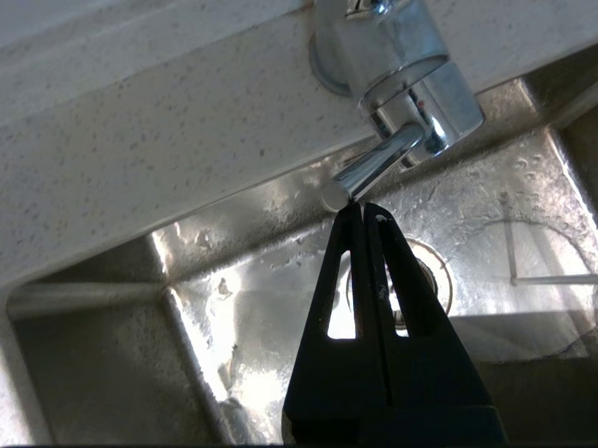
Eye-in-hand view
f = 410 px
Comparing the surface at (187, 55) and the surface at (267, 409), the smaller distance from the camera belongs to the surface at (187, 55).
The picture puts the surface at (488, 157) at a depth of 44.0 centimetres.
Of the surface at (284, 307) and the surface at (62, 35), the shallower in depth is the surface at (62, 35).
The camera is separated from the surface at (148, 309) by 40.8 centimetres.
